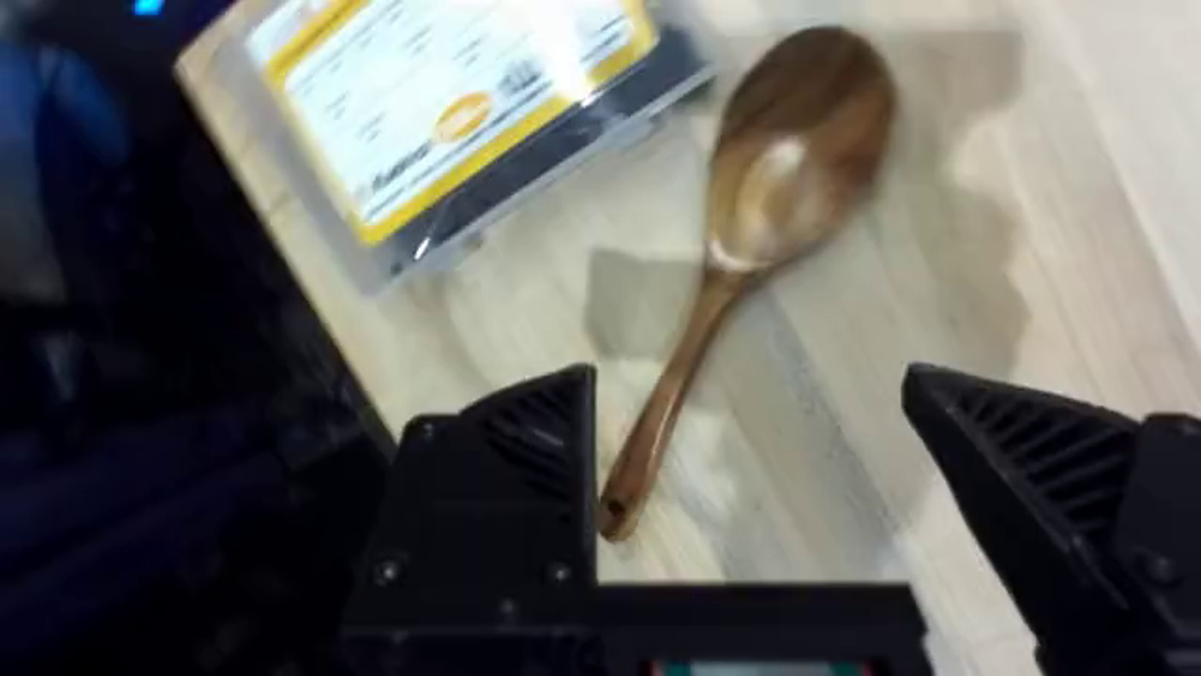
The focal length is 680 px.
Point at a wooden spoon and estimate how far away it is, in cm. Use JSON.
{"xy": [807, 121], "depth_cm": 27.4}
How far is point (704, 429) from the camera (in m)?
0.343
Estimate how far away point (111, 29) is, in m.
0.879
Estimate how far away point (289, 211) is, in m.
0.378
